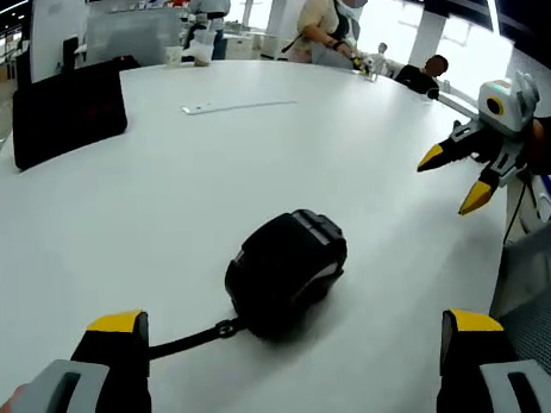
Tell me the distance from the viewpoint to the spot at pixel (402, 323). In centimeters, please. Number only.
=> 19.4
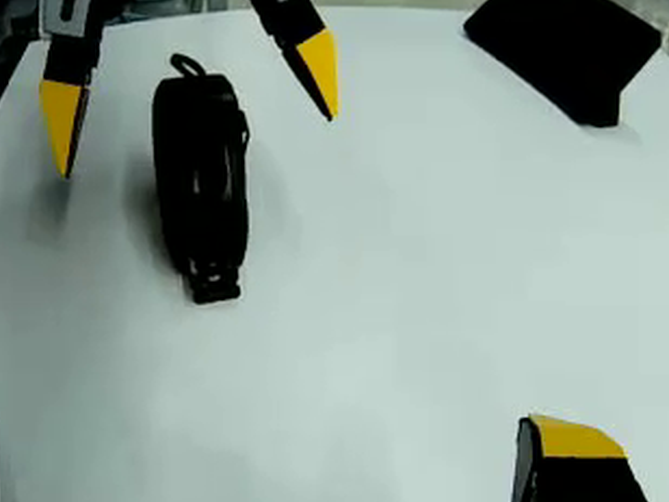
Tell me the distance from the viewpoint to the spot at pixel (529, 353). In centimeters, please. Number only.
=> 22.8
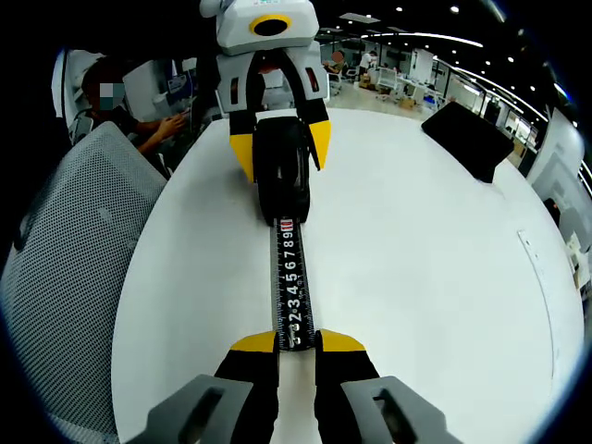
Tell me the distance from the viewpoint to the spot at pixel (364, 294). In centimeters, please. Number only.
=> 14.3
